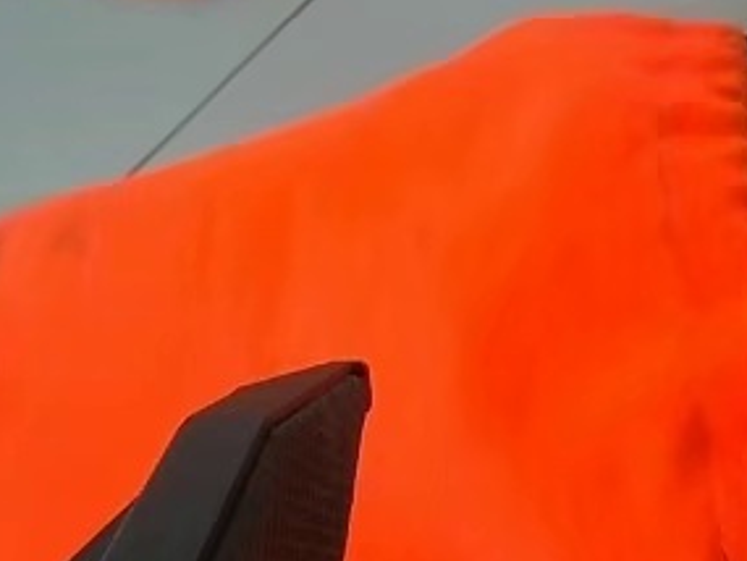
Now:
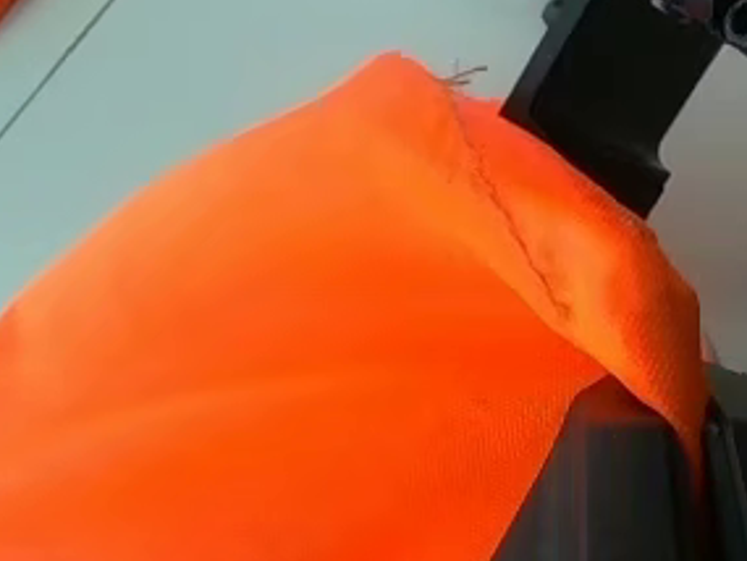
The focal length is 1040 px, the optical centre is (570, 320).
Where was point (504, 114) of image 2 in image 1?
moved
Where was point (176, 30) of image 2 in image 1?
[415, 3]
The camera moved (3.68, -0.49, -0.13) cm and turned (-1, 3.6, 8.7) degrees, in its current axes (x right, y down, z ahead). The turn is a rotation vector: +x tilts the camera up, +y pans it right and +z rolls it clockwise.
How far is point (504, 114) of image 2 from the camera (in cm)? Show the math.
Match in image 1: it moved, so can't triangulate
Depth ≈ 13.5 cm
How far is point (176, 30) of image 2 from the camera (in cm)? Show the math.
Match in image 1: (415, 3)
Lens distortion: small
Corrected for the turn = (415, 3) rotated by (1, -3.6, -8.7) degrees = (298, 12)
Disparity in x = 298 − 176 = 122 px
Pixels from centre = 298 − 570 = -272 px
Depth = (focal length × move right − pixels from centre × move ahead) / disparity = (1040 × 3.68 − (-272) × (-0.13)) / 122 = (3827.2 − 35.36) / 122 = 3791.84 / 122 = 31.1 cm
